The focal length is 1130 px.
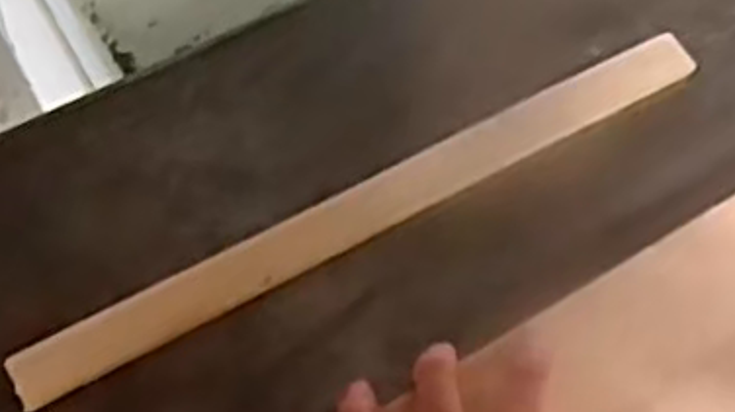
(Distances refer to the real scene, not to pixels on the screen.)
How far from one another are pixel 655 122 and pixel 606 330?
0.420 feet

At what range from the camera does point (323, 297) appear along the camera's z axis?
0.501 m

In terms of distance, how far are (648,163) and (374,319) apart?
6.16 inches

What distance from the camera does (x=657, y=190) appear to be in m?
0.547

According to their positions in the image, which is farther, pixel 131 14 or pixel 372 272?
pixel 131 14

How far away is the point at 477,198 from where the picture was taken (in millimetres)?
531

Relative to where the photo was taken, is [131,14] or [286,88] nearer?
[286,88]

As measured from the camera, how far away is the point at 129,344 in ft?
1.576

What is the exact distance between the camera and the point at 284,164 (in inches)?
20.91

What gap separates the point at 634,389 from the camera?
0.472 m

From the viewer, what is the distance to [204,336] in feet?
1.601

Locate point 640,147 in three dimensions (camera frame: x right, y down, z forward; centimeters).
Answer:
(13.1, -2.8, 55.3)

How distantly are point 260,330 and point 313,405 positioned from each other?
0.039 meters

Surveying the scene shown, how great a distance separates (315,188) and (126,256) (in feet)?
0.306

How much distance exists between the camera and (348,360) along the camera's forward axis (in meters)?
0.497

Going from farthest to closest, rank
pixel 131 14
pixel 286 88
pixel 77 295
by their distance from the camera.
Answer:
pixel 131 14
pixel 286 88
pixel 77 295

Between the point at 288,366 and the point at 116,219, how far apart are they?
104 mm

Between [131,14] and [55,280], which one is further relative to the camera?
[131,14]

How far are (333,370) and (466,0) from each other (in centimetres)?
20.0

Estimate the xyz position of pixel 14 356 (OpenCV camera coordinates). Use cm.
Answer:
(-14.8, 6.3, 47.0)

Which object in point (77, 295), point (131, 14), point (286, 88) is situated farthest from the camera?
point (131, 14)

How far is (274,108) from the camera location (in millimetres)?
539

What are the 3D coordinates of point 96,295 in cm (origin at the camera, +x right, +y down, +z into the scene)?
(-11.9, 3.9, 49.2)
